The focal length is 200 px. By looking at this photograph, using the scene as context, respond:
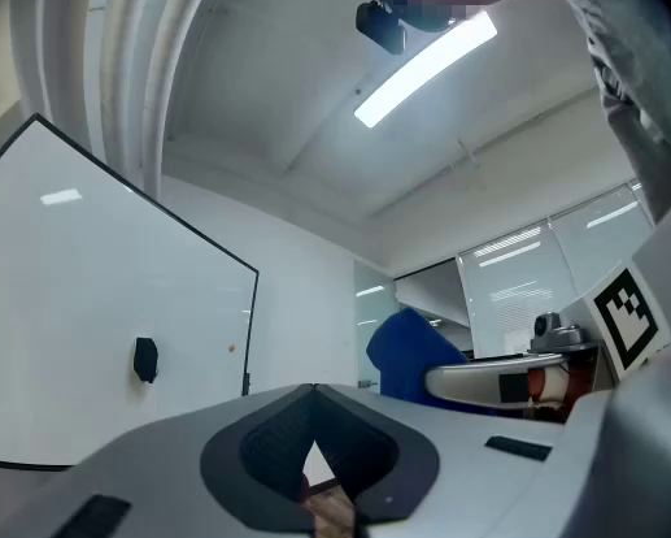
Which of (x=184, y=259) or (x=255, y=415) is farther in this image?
(x=184, y=259)

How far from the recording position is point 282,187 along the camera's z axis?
7.201ft

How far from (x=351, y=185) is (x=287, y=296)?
5.689 ft

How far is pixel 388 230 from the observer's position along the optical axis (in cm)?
319.7

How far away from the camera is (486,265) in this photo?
85.55 inches

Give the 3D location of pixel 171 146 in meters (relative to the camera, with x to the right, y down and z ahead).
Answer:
(-1.471, -1.184, 1.321)

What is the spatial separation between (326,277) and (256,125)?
170.4 centimetres

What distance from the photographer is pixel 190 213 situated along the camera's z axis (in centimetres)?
134.3

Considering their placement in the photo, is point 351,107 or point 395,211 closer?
point 351,107

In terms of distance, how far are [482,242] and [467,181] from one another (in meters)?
0.842

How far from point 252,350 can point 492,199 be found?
3.119 meters

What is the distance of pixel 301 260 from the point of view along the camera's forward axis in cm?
201.3

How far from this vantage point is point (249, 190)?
74.74 inches

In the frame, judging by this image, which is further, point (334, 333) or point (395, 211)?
point (395, 211)

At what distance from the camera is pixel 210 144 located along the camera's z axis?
64.52 inches

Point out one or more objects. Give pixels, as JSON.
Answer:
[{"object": "board", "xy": [75, 304]}]

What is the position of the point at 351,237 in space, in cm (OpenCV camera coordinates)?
(23.1, -47.0, 287.8)

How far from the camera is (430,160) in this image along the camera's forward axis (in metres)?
2.148
